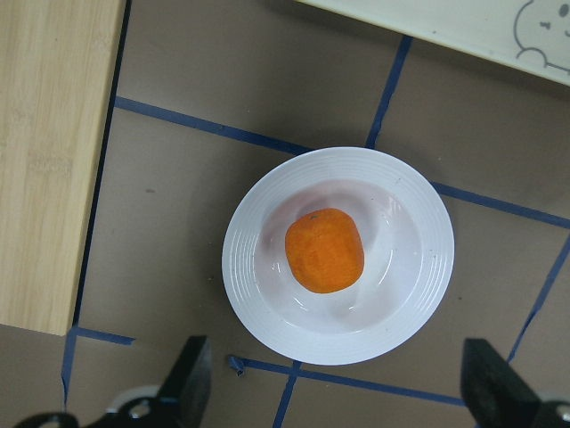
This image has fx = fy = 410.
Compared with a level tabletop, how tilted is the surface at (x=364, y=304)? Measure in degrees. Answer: 28°
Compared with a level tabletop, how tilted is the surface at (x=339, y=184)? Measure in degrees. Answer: 34°
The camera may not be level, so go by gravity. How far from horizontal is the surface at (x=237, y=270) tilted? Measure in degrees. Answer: 21°
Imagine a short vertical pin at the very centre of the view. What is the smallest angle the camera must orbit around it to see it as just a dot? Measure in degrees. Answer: 17°
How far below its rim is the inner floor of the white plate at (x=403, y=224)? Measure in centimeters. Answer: 2.9 cm
